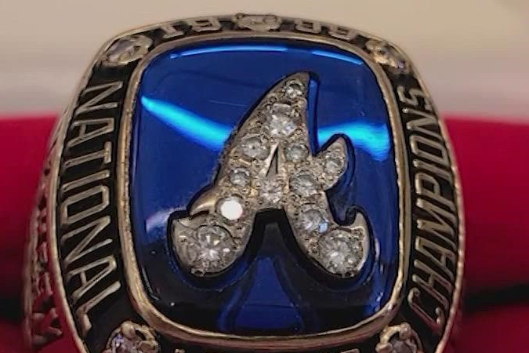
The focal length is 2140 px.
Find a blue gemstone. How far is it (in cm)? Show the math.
Location: (190, 165)
Edges: (217, 41), (304, 331)
Size in the image = sqrt((304 - 217)**2 + (331 - 41)**2) = 303 px
Actual size ~ 1.7 cm
Distance = focal length * actual size / size in the image = 2140 * 1.7 / 303 = 12.0 cm
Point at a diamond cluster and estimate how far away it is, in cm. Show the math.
Location: (273, 186)
Edges: (205, 275), (309, 74)
Size in the image = sqrt((309 - 205)**2 + (275 - 74)**2) = 226 px
Actual size ~ 1.3 cm
Distance = focal length * actual size / size in the image = 2140 * 1.3 / 226 = 12.3 cm
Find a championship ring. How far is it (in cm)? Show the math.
Location: (250, 221)
Edges: (37, 209), (461, 236)
Size in the image = sqrt((461 - 37)**2 + (236 - 209)**2) = 425 px
Actual size ~ 2.4 cm
Distance = focal length * actual size / size in the image = 2140 * 2.4 / 425 = 12.1 cm
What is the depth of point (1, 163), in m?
0.141
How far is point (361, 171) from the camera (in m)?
0.123
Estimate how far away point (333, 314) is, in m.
0.117
